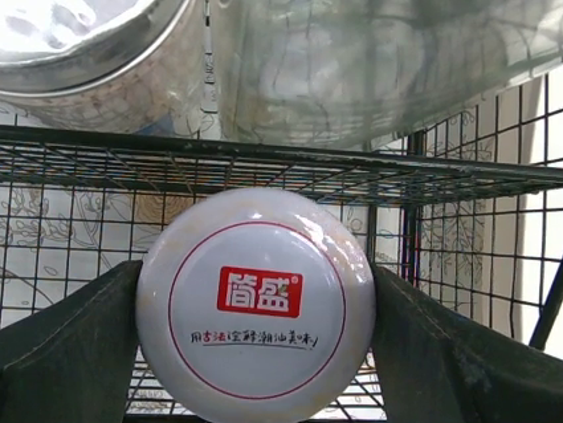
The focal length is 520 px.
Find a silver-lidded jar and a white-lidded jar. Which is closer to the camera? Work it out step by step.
Silver-lidded jar: pixel (53, 0), depth ≈ 7.7 cm
White-lidded jar: pixel (257, 301), depth ≈ 12.2 cm
Compare the depths: 7.7 < 12.2
Closer to the camera: silver-lidded jar
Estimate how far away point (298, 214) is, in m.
0.124
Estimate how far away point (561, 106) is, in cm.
27.6
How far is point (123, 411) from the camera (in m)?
0.133
